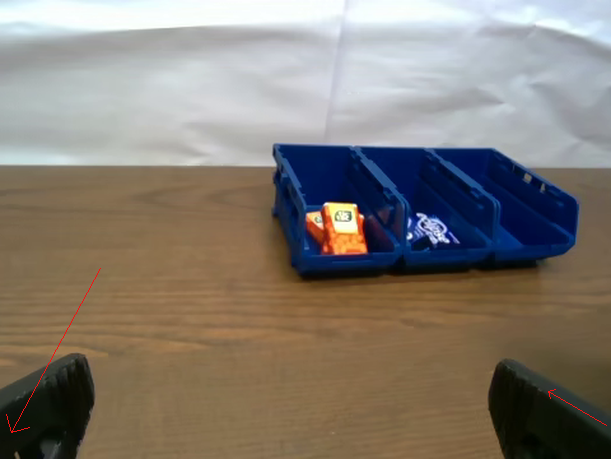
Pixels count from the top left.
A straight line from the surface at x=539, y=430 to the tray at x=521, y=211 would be 18.7 inches long.
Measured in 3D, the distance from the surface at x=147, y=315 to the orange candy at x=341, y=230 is 7.7 inches.
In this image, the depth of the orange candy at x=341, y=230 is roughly 16.1 inches.
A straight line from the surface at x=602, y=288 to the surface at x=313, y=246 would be 12.3 inches long.
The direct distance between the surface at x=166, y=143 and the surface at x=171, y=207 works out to 5.1 inches.
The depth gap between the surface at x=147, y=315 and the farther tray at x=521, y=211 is 6.3 inches.
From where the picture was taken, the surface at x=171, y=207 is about 19.4 inches away.
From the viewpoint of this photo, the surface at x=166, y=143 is 22.6 inches away.
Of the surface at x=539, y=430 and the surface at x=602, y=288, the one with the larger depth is the surface at x=602, y=288.
